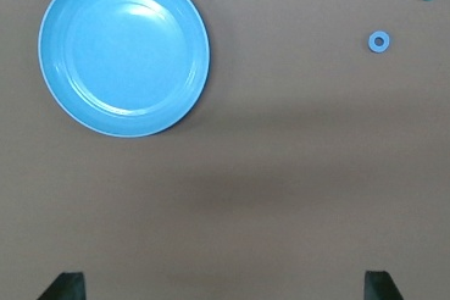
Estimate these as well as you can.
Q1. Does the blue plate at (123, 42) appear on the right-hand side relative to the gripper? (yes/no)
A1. No.

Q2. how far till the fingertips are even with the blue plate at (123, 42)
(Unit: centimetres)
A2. Roughly 40.4 centimetres.

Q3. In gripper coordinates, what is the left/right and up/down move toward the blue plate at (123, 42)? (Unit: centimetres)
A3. Left 14.7 centimetres and up 9.9 centimetres.

